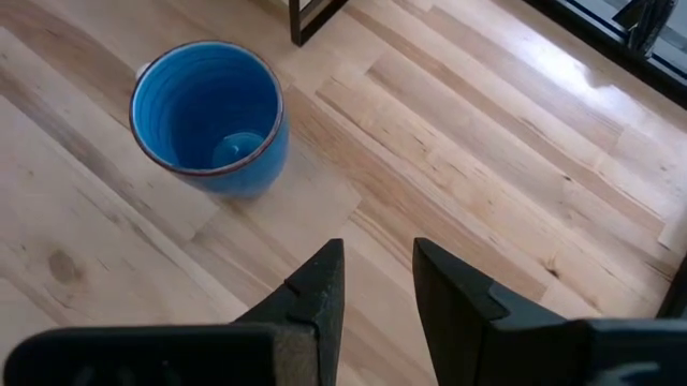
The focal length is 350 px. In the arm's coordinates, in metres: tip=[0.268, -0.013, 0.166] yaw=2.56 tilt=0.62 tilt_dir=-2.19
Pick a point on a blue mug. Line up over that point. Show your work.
Blue mug: pixel (206, 114)
Spot straight below the gripper: (356, 275)
Gap right in the image ≈ -0.114 m
Gap up in the image ≈ 0.114 m
Image right, in the arm's axes = (cos(yaw), sin(yaw)) = (cos(2.56), sin(2.56)) = (-0.836, 0.549)
Image up, in the arm's axes = (-sin(yaw), cos(yaw)) = (-0.549, -0.836)
Move = gap right × image right + gap up × image up = -0.114 × (-0.836, 0.549) + 0.114 × (-0.549, -0.836) = (0.033, -0.158) m
New position = tip + move = (0.268, -0.013) + (0.033, -0.158) = (0.301, -0.171) m
Length of the move = √(0.033² + (-0.158)²) = 0.161 m
Lined up before moving (within 0.02 m)? 0.161 ≥ 0.02, so no
